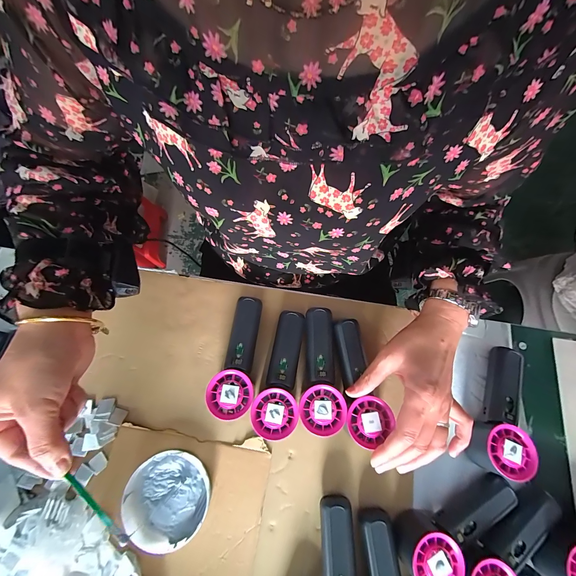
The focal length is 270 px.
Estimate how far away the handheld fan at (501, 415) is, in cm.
34.8
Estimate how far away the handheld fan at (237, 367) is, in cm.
36.4
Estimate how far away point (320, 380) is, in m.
0.34
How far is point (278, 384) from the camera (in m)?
0.33
